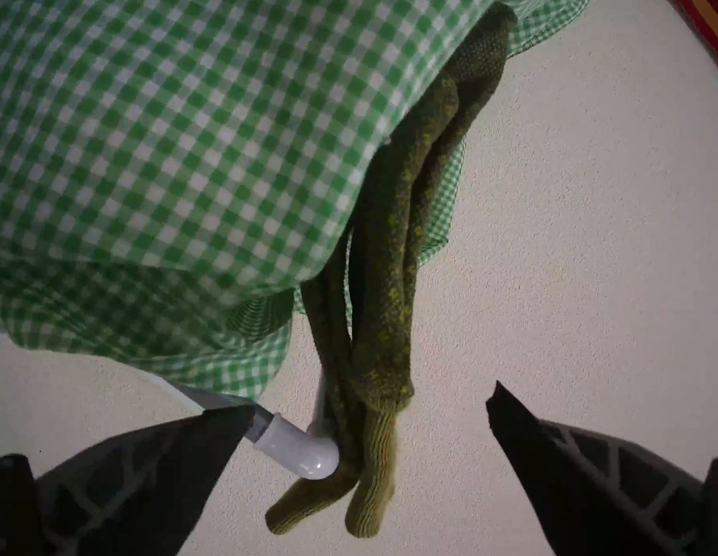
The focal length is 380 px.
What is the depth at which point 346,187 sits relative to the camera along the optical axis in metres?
0.09

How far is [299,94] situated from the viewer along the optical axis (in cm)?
8.7

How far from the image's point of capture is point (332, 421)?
0.501ft

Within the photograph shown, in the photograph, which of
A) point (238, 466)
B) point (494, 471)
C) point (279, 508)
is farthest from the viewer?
point (494, 471)

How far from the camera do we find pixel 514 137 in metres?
0.45

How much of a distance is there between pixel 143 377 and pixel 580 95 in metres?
0.64

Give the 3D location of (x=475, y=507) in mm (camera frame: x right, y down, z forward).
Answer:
(165, 321, 486)

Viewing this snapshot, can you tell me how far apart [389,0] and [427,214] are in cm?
7.0

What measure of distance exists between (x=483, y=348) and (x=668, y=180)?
0.35 meters

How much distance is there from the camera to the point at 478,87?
14.6 centimetres

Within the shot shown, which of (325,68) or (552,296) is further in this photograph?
(552,296)

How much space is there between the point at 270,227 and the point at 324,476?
102 millimetres

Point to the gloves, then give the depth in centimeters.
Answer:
(382,269), 12.4 centimeters

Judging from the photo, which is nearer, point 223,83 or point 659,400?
point 223,83

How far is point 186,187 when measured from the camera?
85mm

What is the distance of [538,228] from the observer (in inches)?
18.01

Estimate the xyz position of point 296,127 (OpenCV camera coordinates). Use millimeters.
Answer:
(-15, -35, 89)

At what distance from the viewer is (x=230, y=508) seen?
453 mm
